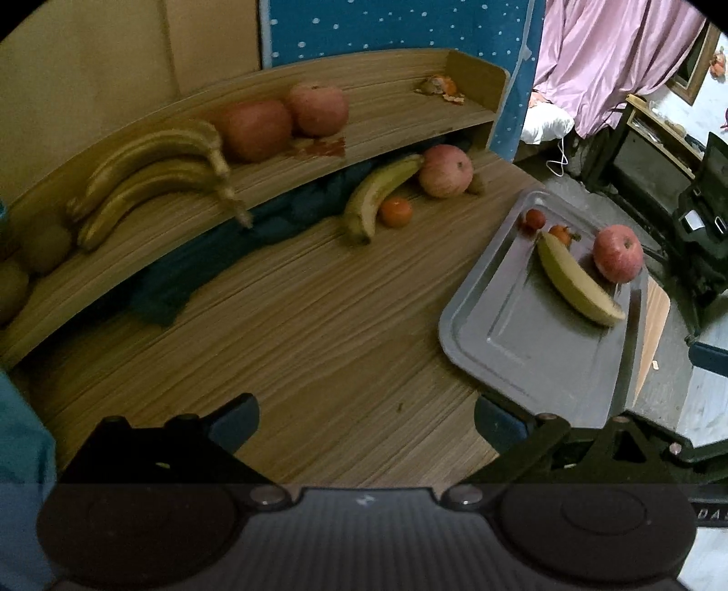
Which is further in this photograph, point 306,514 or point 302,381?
point 302,381

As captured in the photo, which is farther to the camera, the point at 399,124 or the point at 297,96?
the point at 399,124

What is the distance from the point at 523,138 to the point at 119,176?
1.520 metres

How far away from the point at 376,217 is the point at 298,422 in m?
0.219

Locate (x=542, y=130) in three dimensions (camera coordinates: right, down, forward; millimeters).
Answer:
(840, -886, 1278)

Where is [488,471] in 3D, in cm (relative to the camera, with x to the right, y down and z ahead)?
(2.7, 3.4, 6.5)

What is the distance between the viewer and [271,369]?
0.820 ft

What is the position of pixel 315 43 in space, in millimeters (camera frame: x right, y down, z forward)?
(-56, -299, 278)

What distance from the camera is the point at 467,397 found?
249 millimetres

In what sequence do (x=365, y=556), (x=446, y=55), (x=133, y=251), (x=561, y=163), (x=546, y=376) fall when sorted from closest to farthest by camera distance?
(x=365, y=556)
(x=133, y=251)
(x=546, y=376)
(x=446, y=55)
(x=561, y=163)

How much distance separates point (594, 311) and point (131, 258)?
1.366 ft

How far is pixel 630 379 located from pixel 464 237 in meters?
0.229

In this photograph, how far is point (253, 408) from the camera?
0.430 feet

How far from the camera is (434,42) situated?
366 millimetres

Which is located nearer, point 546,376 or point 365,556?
point 365,556

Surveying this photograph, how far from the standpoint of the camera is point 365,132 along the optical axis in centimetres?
32.2

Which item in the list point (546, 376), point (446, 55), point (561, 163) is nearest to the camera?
point (546, 376)

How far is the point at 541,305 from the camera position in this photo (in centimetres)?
30.1

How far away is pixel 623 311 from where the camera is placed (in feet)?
0.913

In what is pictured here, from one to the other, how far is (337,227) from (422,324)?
13.4cm

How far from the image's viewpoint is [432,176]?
334 millimetres

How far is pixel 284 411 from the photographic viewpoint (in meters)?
0.233

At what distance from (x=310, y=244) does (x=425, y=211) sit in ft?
0.438
